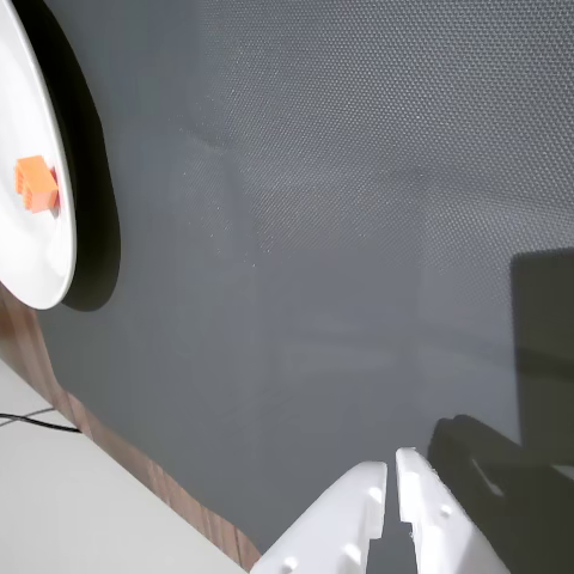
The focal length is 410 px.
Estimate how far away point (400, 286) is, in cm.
12.6
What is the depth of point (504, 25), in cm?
8.9
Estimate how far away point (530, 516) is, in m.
0.125
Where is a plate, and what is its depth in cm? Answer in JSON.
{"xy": [31, 244], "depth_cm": 26.5}
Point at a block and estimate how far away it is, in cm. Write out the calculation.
Location: (36, 183)
Endpoints: (32, 157), (40, 210)
Apparent size = √((40 − 32)² + (210 − 157)²) = 54 px
True size ≈ 2.7 cm
Distance from the camera = focal length × true size / apparent size = 410 × 2.7 / 54 = 20.5 cm
